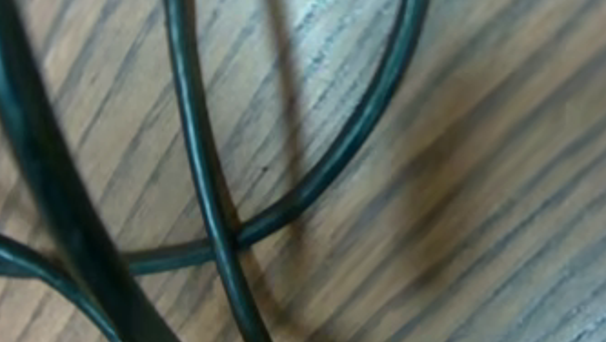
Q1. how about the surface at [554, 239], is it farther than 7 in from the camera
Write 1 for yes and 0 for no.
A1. 0

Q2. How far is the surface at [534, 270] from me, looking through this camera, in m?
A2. Around 0.116 m.

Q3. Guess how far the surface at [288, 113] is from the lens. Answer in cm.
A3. Roughly 12.0 cm from the viewpoint.

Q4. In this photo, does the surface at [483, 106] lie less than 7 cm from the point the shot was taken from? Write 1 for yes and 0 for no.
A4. 0

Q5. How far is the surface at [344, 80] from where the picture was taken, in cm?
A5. The depth is 11.6 cm.

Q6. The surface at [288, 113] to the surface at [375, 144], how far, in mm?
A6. Looks like 19 mm.

